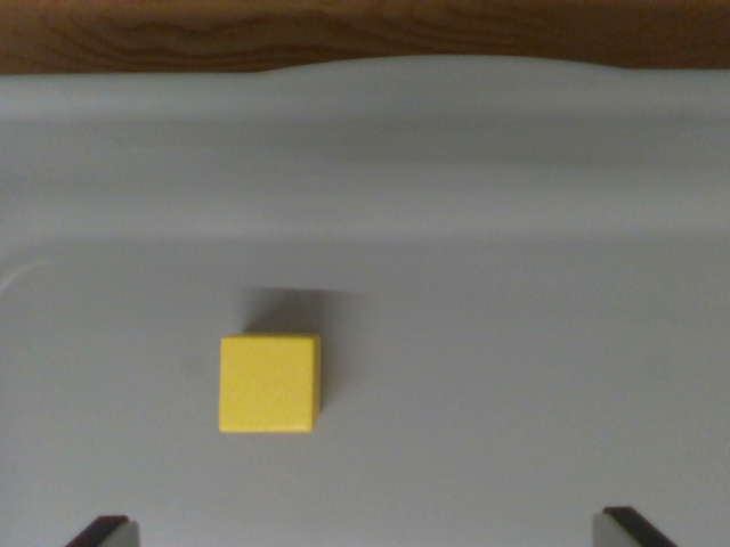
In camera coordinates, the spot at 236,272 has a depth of 37.5 centimeters.
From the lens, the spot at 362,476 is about 37.0 centimeters away.
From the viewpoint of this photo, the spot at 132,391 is 37.3 centimeters away.
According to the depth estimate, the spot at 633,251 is 37.3 centimeters from the camera.
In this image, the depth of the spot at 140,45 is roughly 38.7 centimeters.
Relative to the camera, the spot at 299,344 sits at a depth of 32.7 centimeters.
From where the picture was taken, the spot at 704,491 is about 36.9 centimeters away.
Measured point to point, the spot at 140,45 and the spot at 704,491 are 38.6 centimeters apart.
